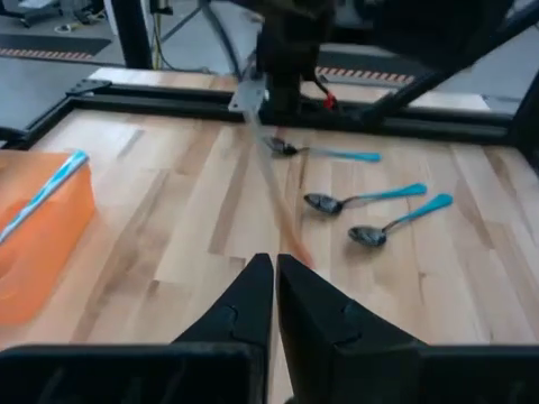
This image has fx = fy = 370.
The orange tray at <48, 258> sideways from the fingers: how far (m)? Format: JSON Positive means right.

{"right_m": -0.202}

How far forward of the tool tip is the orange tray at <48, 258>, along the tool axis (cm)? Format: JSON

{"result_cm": 22.2}

